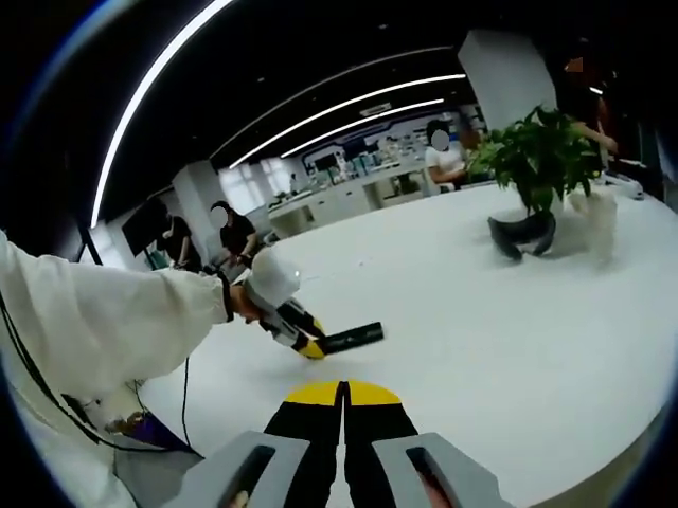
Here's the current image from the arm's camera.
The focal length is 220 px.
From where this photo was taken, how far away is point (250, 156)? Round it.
Around 399 centimetres.
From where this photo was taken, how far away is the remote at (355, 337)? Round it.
Around 38 centimetres.
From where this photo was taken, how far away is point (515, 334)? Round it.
Around 25 centimetres.
